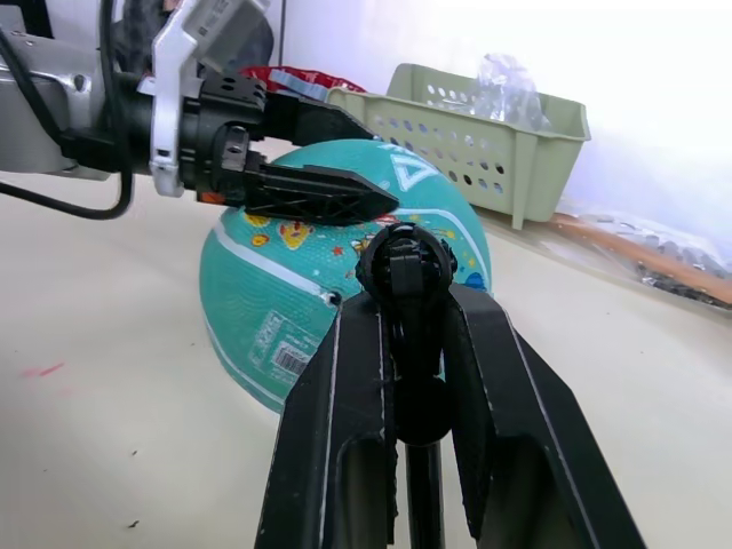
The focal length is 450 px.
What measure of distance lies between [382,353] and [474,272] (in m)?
0.168

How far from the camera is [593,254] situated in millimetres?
491

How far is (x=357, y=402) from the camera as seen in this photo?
6.3 cm

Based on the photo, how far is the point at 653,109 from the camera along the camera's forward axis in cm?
61.9

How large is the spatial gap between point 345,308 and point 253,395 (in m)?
0.169

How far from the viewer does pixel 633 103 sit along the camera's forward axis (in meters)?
0.631

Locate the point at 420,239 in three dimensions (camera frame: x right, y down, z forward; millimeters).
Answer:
(11, -6, 91)

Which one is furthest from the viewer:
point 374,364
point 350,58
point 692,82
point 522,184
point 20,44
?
point 350,58

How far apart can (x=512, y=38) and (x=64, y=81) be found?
676 mm

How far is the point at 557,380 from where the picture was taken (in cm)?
6.5

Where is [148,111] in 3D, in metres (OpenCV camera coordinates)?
(-0.100, -0.074, 0.207)

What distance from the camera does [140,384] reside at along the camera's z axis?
0.899 feet

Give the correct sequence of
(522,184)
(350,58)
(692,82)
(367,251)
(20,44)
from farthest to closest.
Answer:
(350,58) > (692,82) > (522,184) > (20,44) > (367,251)

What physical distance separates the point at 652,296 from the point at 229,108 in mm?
441

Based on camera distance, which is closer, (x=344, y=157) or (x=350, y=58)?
(x=344, y=157)

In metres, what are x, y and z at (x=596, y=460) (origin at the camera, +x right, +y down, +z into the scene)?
(0.030, 0.024, 0.057)

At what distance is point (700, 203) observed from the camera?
2.039 feet

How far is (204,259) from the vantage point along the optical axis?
24.0cm

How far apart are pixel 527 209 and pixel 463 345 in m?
0.471

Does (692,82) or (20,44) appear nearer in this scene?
(20,44)

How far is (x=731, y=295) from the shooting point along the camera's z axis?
17.21 inches

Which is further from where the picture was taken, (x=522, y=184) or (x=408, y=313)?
(x=522, y=184)

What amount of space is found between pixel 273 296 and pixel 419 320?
13.3 cm
